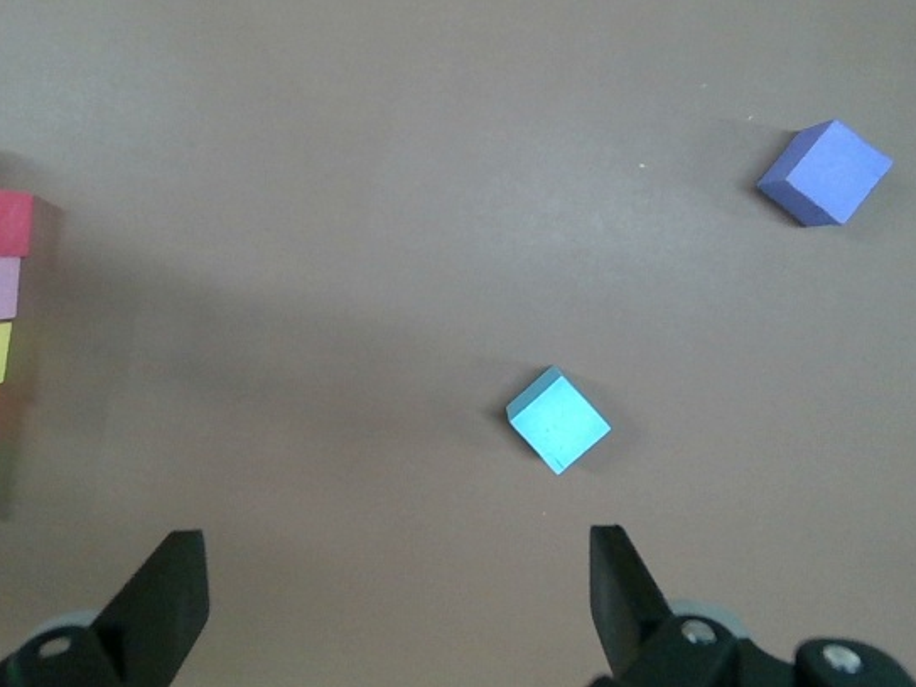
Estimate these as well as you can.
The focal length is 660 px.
how much do we shift the wrist sideways to center the fingers on the light blue block at (557, 421)
I need it in cm.
Answer:
Close to 11.0 cm to the right.
Along the viewing direction, how far away is the light blue block at (557, 421) in cm?
Answer:
Roughly 54.2 cm from the viewpoint.
